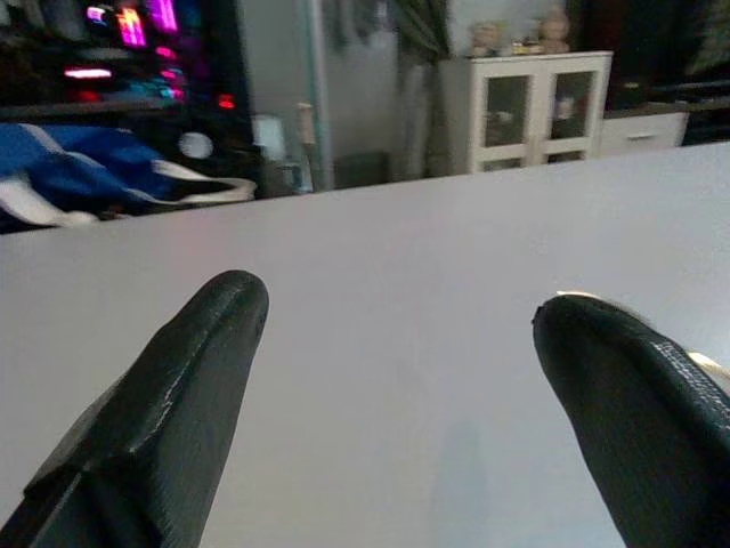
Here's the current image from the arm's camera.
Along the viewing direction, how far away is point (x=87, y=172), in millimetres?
Depth: 717 millimetres.

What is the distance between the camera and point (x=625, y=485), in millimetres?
It's about 76 millimetres away.

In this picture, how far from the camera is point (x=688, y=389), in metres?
Approximately 0.065 metres.

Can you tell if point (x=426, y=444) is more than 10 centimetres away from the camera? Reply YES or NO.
YES

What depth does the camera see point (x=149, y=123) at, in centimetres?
The depth is 87.9 centimetres.

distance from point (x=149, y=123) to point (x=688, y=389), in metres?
That's roughly 0.980 metres.

